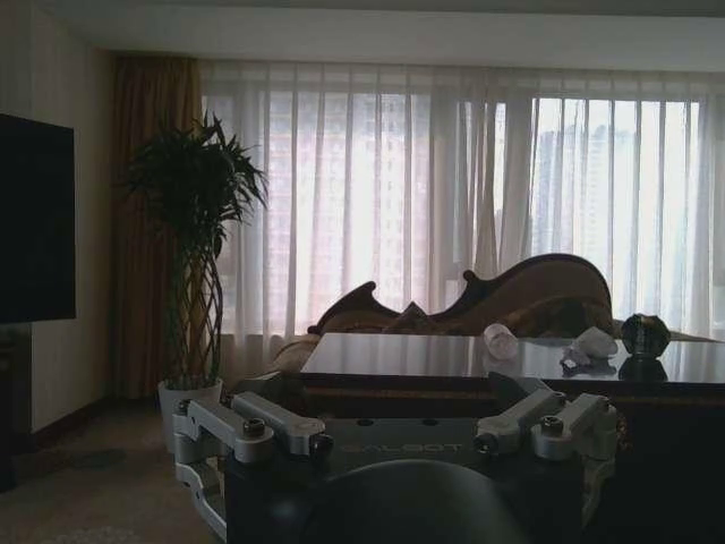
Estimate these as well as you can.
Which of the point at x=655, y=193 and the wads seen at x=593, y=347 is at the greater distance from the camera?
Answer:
the point at x=655, y=193
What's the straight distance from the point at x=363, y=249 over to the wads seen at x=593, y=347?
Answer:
about 2.14 m
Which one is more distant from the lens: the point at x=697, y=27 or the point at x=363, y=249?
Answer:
the point at x=363, y=249
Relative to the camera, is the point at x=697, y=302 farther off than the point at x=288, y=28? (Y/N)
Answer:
Y
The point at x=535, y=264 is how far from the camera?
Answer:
about 2.44 m
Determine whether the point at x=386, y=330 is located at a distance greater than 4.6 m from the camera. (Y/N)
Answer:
N
